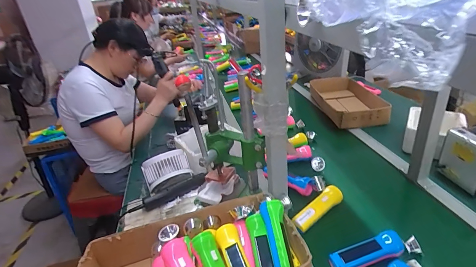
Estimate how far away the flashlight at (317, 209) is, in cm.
70.5
